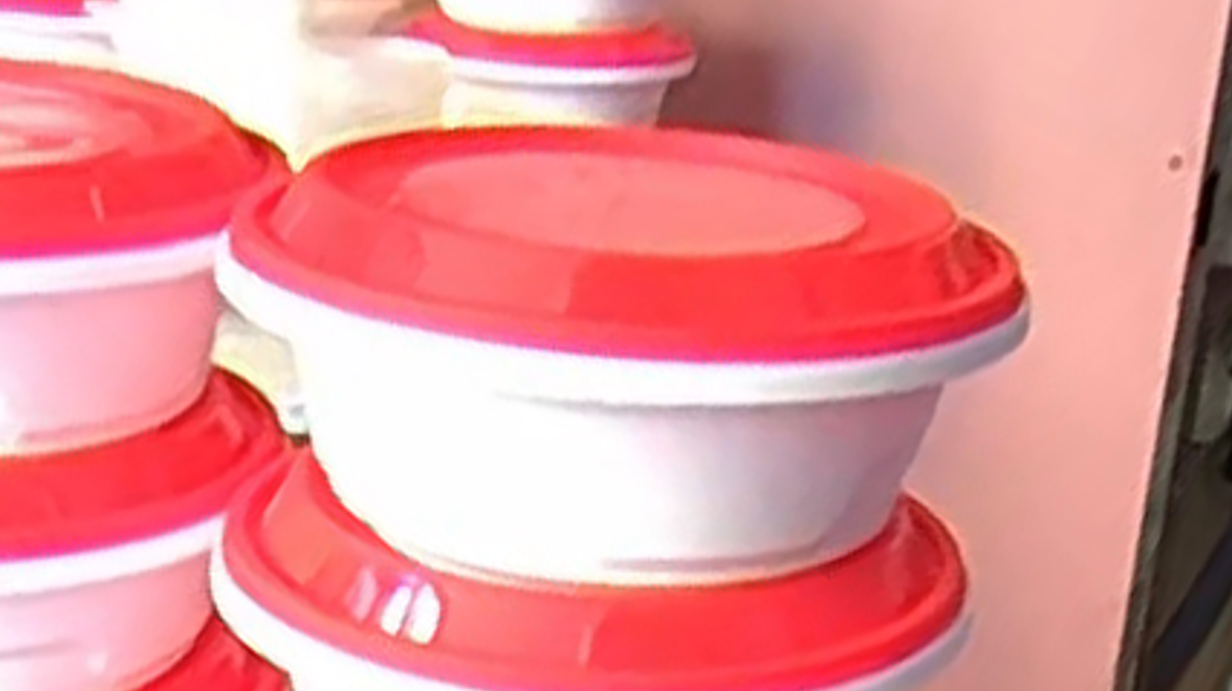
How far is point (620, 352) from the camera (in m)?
0.404
